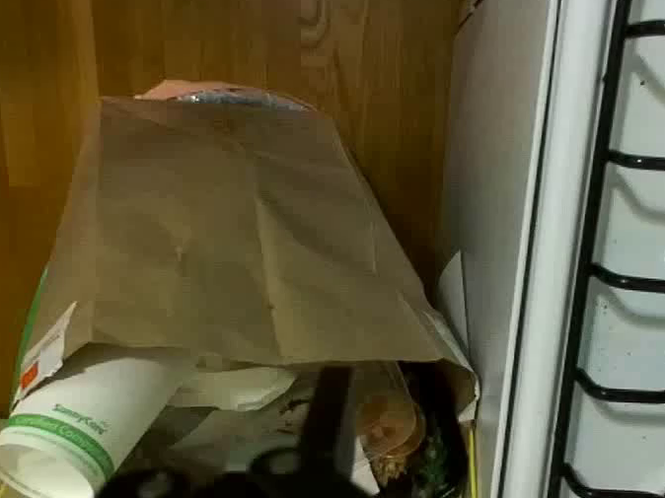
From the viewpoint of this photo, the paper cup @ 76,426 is 39 centimeters away.
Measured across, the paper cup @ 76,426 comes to 6 centimeters.
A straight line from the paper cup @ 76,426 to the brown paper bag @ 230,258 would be 15 centimeters long.
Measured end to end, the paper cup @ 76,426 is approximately 10 centimeters.
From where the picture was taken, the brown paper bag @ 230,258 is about 49 centimeters away.
